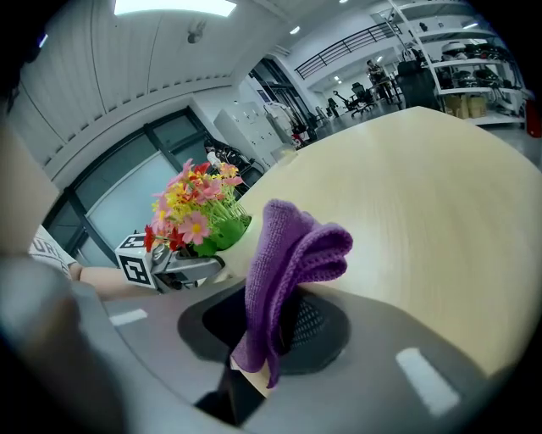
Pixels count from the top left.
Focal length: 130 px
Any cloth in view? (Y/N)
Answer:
Y
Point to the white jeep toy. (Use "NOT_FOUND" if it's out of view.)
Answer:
NOT_FOUND
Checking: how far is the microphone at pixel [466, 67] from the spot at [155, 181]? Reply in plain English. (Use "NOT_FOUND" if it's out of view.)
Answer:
NOT_FOUND
